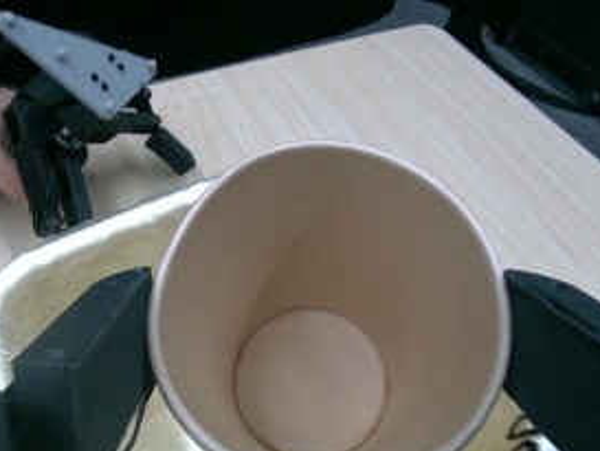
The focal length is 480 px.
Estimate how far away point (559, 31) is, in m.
1.574
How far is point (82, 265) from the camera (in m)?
0.187
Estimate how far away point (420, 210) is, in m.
0.104
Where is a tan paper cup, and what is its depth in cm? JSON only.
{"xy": [330, 322], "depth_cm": 17.0}
